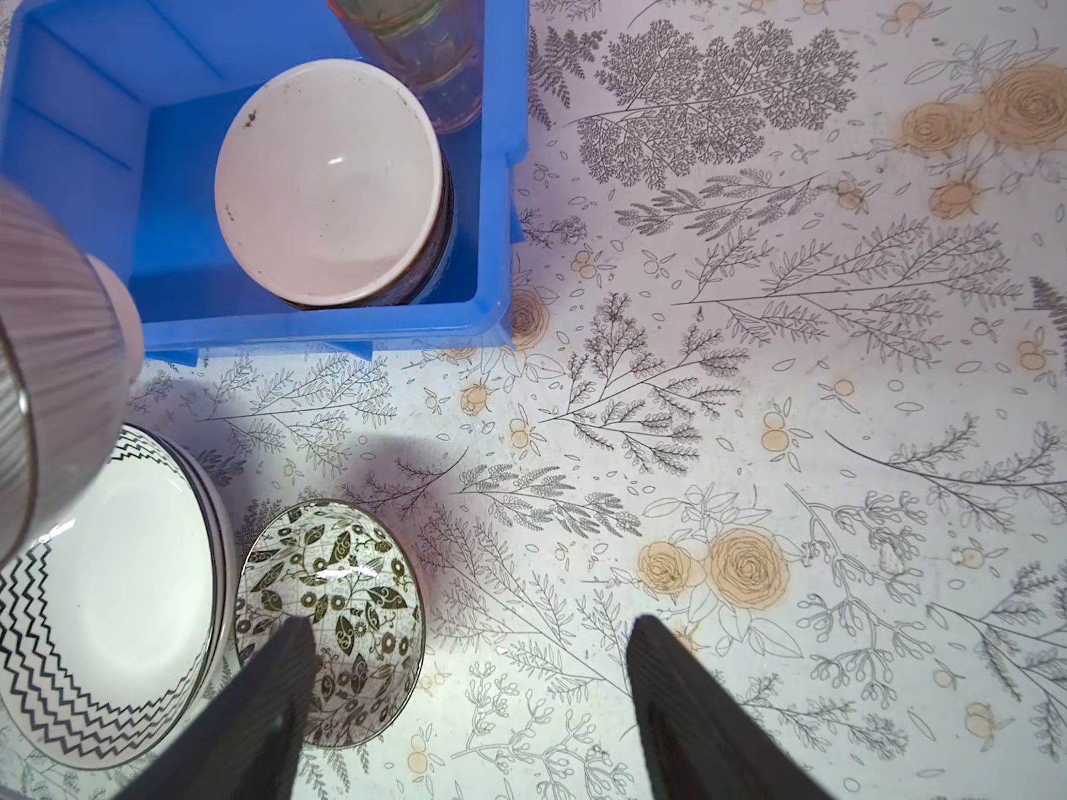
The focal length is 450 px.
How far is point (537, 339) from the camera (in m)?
0.286
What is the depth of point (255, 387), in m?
0.342
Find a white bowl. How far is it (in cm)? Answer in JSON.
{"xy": [329, 168], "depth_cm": 26.0}
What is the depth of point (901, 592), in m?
0.220
